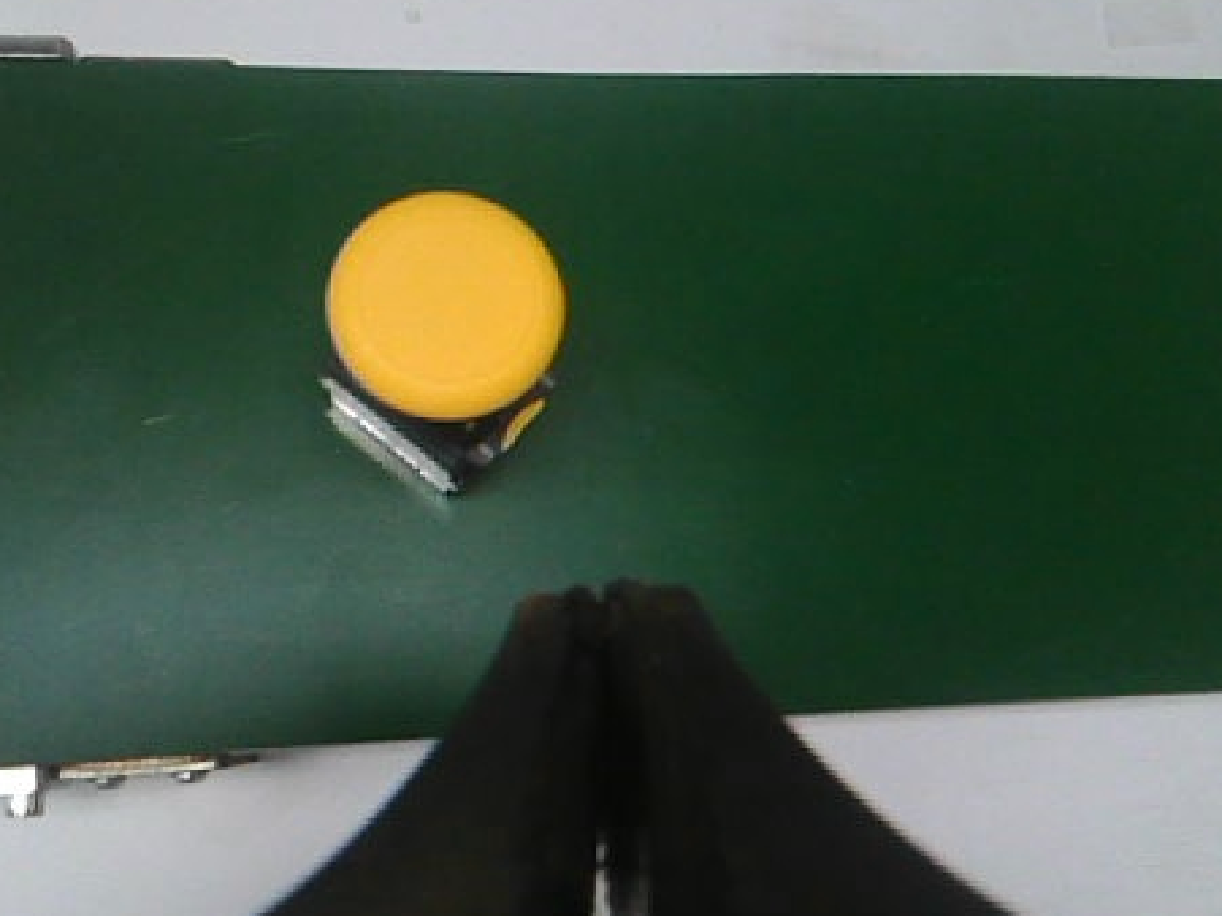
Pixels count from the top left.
<question>How wide does the yellow button seen at (443, 294) measure?</question>
<answer>3.7 cm</answer>
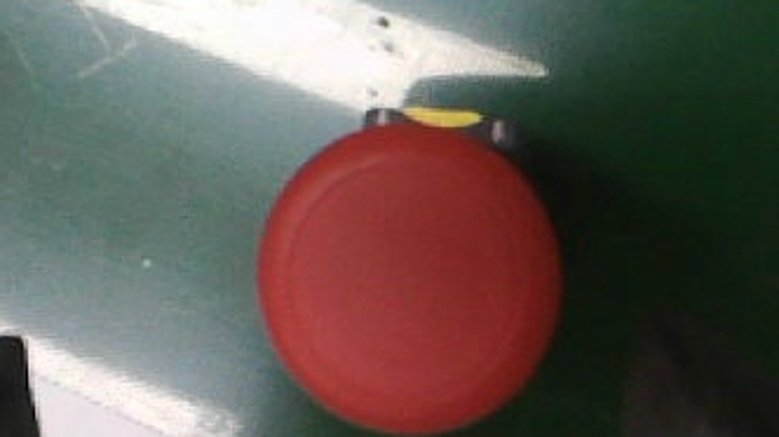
<question>How wide does the red button measure?</question>
<answer>4.0 cm</answer>
